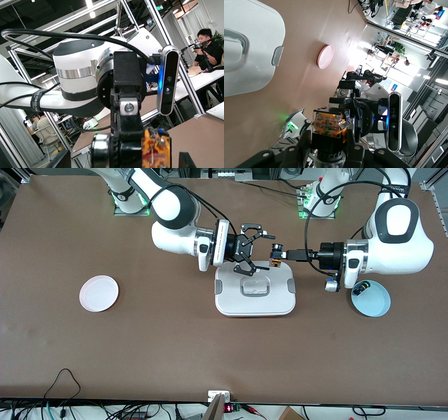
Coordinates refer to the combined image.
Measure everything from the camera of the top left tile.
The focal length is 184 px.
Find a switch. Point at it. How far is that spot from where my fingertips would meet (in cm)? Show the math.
Where the fingertips would meet: pixel (126, 155), depth ≈ 16.4 cm
Switch: pixel (155, 156), depth ≈ 18.6 cm
Forward = object depth − fingertip depth = 18.6 − 16.4 = 2.2 cm
Right of the fingertips ≈ 2.8 cm
Down from the fingertips ≈ 1.0 cm
Distance = √(forward² + right² + down²) = √(2.2² + 2.8² + 1.0²) = 3.7 cm
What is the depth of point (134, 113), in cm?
20.6
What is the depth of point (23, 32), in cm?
26.4
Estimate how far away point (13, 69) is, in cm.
43.6
